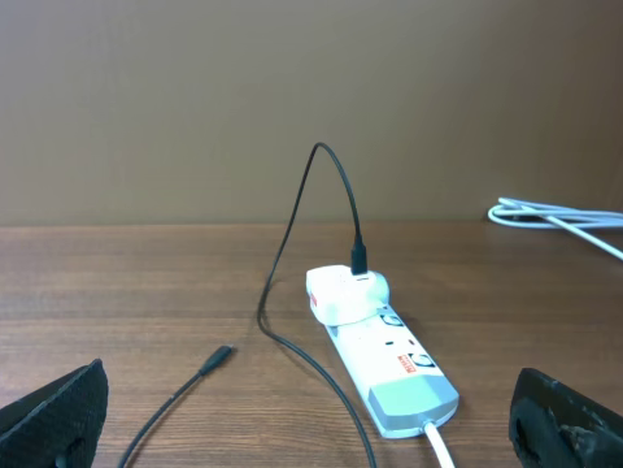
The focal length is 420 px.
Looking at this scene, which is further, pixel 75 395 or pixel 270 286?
pixel 270 286

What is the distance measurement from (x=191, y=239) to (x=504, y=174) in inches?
18.34

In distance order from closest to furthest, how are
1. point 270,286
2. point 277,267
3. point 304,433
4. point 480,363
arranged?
point 304,433
point 480,363
point 270,286
point 277,267

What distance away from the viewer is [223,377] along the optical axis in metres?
0.348

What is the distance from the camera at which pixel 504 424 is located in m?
0.305

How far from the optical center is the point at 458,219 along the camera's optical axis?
652 mm

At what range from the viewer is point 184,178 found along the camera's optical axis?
2.001 feet

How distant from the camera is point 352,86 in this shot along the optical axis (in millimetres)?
564

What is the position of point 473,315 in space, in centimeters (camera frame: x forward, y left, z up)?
(42.7, -16.4, -8.2)

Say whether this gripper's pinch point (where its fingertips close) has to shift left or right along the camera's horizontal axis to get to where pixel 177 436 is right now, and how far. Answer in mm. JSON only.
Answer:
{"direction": "left", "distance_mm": 95}

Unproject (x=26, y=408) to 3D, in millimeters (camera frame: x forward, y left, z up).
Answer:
(70, 48, -30)

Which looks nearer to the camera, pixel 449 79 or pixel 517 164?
pixel 449 79

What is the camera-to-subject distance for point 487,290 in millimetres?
467

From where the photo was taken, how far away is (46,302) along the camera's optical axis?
0.447m

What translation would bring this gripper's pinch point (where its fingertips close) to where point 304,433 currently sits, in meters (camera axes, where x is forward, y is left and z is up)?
(0.204, 0.004, -0.107)

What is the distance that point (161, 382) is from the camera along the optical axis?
0.343 meters

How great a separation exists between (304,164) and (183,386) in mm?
362

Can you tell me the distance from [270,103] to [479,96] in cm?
28.7

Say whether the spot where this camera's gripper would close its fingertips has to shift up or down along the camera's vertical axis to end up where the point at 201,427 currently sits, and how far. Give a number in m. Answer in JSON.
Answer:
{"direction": "down", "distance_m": 0.105}

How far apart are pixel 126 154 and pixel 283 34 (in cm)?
27.2

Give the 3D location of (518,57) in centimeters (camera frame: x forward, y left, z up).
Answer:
(55.6, -27.6, 23.4)

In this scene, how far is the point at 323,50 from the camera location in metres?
0.543

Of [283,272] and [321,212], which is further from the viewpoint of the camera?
[321,212]

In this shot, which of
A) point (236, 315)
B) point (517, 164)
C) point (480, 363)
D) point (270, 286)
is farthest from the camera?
point (517, 164)

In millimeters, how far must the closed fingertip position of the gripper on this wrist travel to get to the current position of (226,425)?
242

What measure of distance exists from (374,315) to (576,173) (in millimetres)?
457

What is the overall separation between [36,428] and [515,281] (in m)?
0.500
